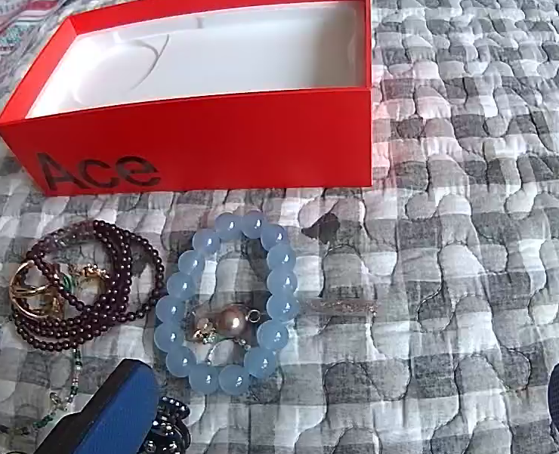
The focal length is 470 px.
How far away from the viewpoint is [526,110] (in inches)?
8.64

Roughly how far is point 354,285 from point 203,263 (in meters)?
0.064

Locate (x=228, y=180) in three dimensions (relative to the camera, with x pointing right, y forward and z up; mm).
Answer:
(-24, 215, 21)

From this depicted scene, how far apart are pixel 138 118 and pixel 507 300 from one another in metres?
0.167

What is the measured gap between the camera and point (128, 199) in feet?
0.751

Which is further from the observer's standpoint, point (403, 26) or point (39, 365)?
point (403, 26)

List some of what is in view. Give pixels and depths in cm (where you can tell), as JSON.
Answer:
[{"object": "dark red bead necklace", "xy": [121, 270]}, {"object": "thin green bead chain", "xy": [23, 399]}, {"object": "pale blue bead bracelet", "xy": [220, 301]}, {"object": "grey checked quilt", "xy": [447, 248], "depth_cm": 18.5}]

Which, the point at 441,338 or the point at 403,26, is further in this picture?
the point at 403,26

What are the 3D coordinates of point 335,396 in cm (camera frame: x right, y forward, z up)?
(1.9, 15.8, -6.1)

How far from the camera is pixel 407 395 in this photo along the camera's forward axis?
6.06 inches

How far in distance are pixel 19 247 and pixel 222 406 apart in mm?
145

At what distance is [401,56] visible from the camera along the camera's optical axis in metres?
0.257

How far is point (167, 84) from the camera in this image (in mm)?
219

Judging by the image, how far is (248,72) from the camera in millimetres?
210

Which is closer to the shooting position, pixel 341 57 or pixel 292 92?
pixel 292 92

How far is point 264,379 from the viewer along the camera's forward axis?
167 millimetres

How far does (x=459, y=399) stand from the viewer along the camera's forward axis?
0.494 ft

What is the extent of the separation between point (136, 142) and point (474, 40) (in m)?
0.212
